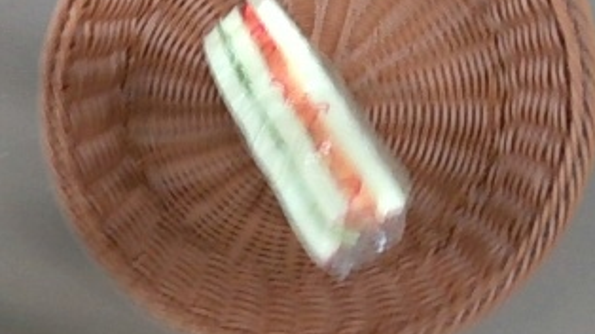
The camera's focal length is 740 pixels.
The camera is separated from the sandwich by 34.6 centimetres.
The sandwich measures 5.5 centimetres across.
